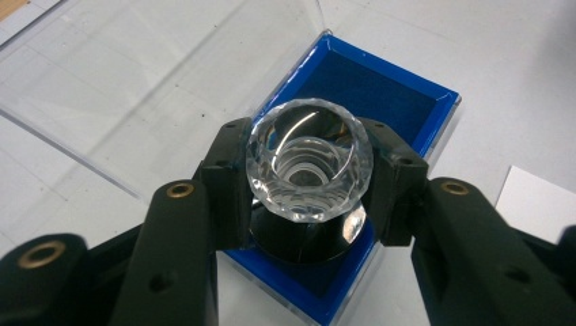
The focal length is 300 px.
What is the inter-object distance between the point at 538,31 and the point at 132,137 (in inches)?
10.30

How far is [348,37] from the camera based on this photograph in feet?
0.635

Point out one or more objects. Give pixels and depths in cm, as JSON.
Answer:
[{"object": "stamp", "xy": [310, 169], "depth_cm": 10.1}]

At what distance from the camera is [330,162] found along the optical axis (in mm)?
100

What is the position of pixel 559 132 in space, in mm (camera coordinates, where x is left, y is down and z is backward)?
(-149, -17, -160)

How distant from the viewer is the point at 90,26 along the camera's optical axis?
0.690 feet

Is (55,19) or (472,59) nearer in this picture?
(472,59)

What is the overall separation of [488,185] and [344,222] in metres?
0.084

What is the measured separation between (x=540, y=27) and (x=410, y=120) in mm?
125

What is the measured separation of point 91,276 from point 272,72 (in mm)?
151

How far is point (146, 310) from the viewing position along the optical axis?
4.6 centimetres

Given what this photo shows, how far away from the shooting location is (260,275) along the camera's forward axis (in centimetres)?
12.5

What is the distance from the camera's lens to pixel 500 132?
16.1 centimetres

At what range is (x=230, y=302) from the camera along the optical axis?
0.441ft

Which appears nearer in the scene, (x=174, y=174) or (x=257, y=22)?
(x=174, y=174)

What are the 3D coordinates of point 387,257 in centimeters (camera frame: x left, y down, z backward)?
(-4.8, 4.5, -13.9)

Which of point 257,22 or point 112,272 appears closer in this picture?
point 112,272

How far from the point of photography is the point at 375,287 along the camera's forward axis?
0.134m
